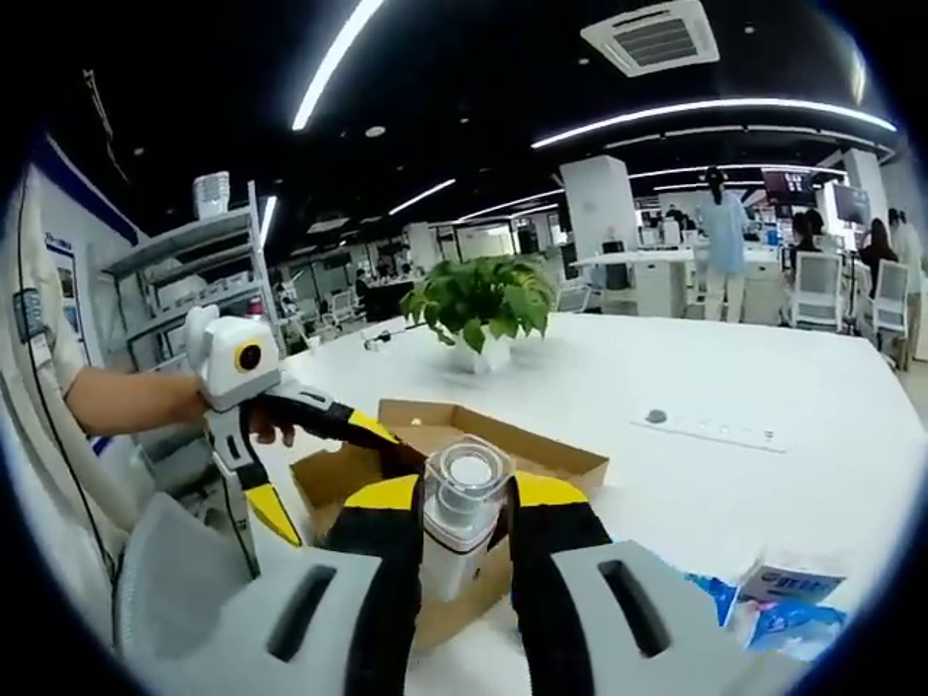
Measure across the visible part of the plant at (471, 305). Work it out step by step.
Actual size ≈ 39.1 cm
Edges: (404, 313), (554, 297)
Apparent size = √((554 − 404)² + (313 − 297)²) = 151 px
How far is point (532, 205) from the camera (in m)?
5.546
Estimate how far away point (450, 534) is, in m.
0.101
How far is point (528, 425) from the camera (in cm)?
51.2
